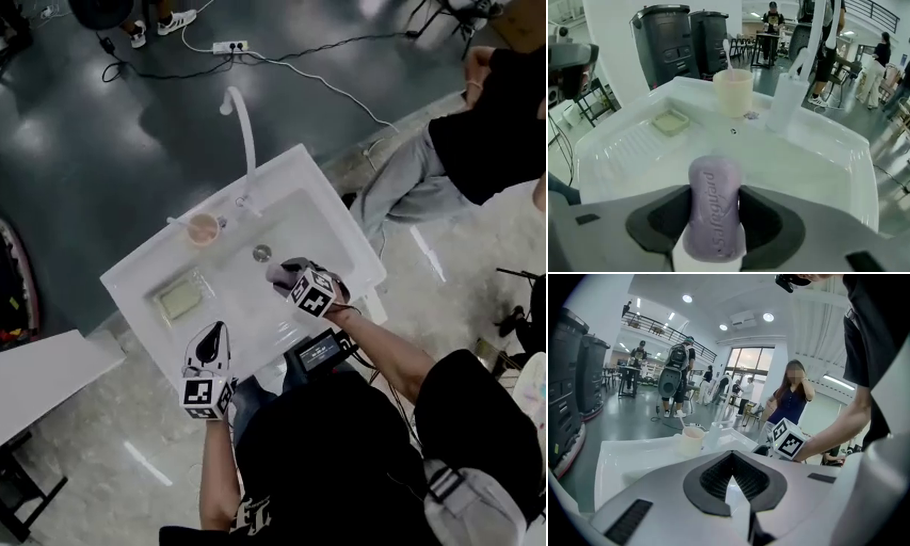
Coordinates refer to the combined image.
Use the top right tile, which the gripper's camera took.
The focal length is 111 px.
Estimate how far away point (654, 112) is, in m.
0.359
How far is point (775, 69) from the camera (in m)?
2.217
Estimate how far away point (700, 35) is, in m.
1.277
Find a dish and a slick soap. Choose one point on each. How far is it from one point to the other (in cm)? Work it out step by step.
Dish: pixel (670, 121), depth ≈ 34.0 cm
Slick soap: pixel (713, 197), depth ≈ 8.1 cm
Offset across the image ≈ 17.0 cm
Depth offset = 34.0 - 8.1 = 25.9 cm
Straight-line distance = √(offset across the image² + depth offset²) = √(17.0² + 25.9²) = 31.0 cm
